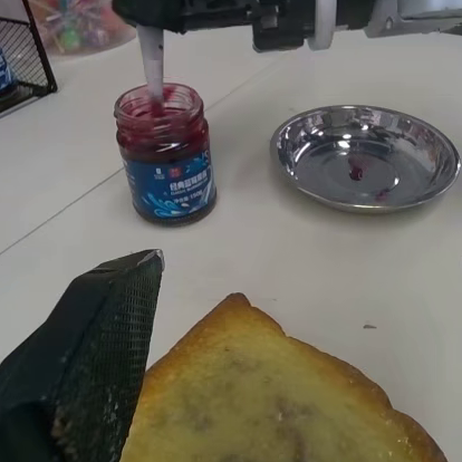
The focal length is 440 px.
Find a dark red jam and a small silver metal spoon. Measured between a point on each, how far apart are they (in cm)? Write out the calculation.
Dark red jam: pixel (154, 119), depth ≈ 25.2 cm
Small silver metal spoon: pixel (154, 64), depth ≈ 27.0 cm
Difference across the image ≈ 3.9 cm
Depth difference = 27.0 - 25.2 = 1.8 cm
Distance = √(difference across the image² + depth difference²) = √(3.9² + 1.8²) = 4.3 cm
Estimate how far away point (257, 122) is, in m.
0.42
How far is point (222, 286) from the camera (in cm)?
26.4
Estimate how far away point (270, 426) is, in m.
0.18
